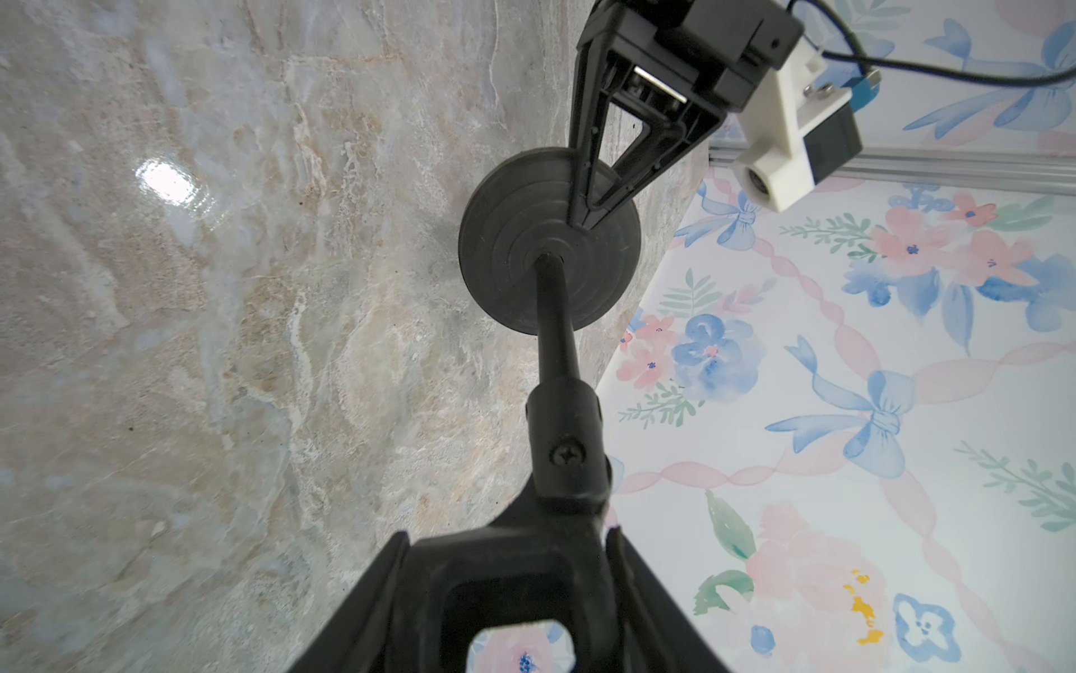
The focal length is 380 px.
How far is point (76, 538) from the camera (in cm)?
19.5
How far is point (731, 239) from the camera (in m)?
0.715
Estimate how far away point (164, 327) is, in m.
0.195
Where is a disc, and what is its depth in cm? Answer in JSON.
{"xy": [513, 225], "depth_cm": 21.8}
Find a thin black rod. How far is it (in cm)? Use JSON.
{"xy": [558, 337], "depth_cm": 16.0}
